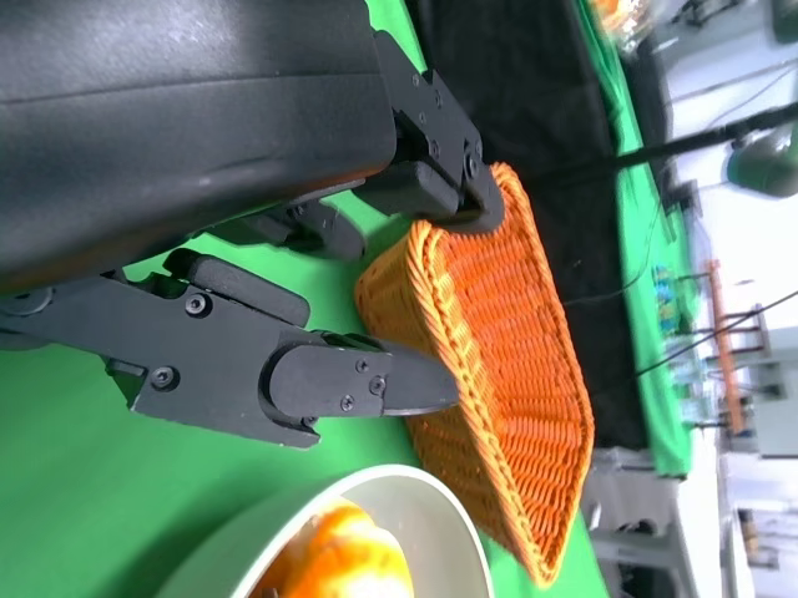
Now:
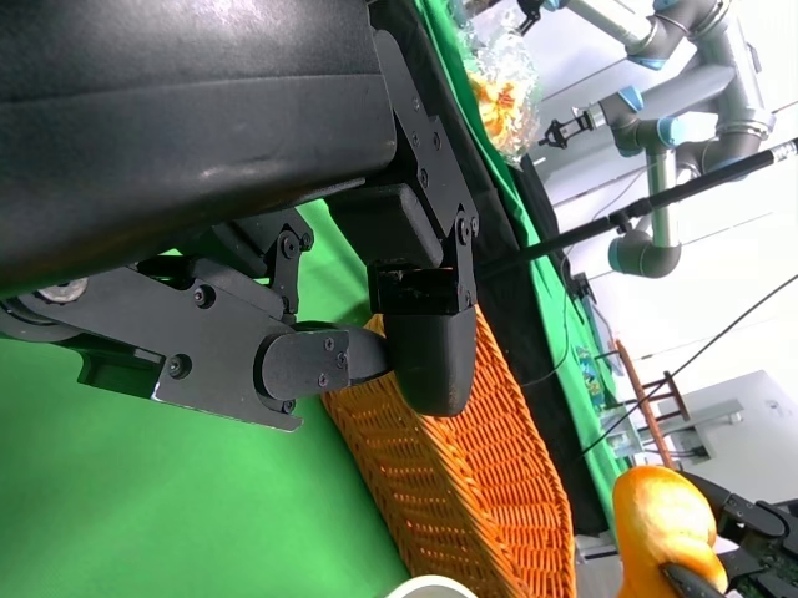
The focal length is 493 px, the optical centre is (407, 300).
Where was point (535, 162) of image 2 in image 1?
[662, 45]
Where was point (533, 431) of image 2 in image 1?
[570, 354]
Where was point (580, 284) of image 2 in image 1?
[687, 194]
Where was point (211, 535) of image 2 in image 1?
hidden
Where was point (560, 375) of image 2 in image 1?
[629, 294]
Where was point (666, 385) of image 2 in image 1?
[754, 318]
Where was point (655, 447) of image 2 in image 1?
[722, 378]
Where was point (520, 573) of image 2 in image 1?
[527, 483]
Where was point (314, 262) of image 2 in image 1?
hidden
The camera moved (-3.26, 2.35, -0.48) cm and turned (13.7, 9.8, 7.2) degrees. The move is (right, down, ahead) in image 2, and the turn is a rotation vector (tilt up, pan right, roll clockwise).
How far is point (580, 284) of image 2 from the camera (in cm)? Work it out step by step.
Same point in image 1: (687, 194)
Lens distortion: small
Without the rotation = (687, 194) rotated by (-13.7, -9.8, -7.2) degrees = (572, 291)
Parallax in x = 572 - 580 = -8 px, too small to triangulate
Depth by eye ~ 180.4 cm
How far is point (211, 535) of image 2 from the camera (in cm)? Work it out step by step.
Same point in image 1: hidden, so can't triangulate
Depth by eye ~ 22.9 cm
